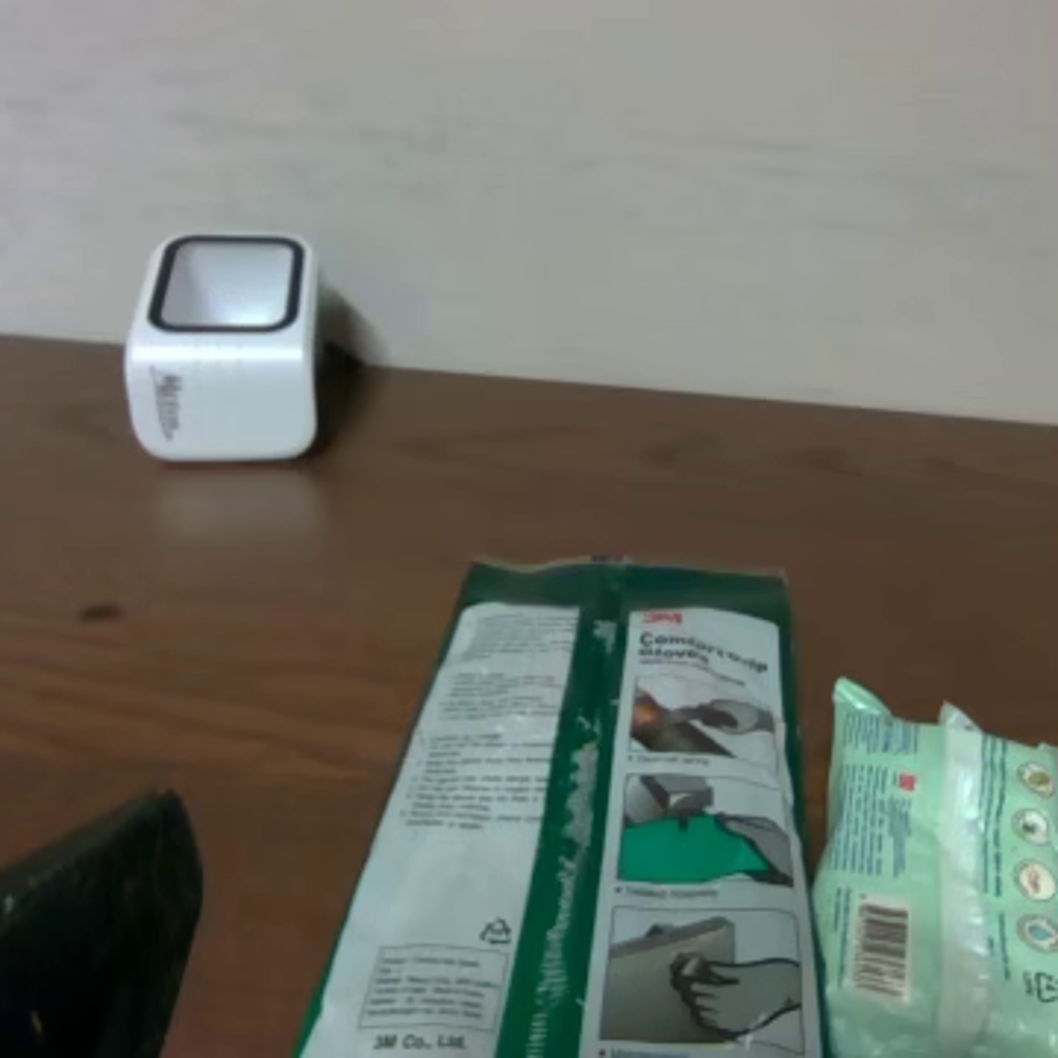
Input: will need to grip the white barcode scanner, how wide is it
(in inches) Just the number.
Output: 3.4
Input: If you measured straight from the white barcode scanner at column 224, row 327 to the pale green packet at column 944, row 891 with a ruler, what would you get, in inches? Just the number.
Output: 16.2
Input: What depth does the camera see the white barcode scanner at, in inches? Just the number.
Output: 18.5
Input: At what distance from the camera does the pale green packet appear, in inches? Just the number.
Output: 10.9
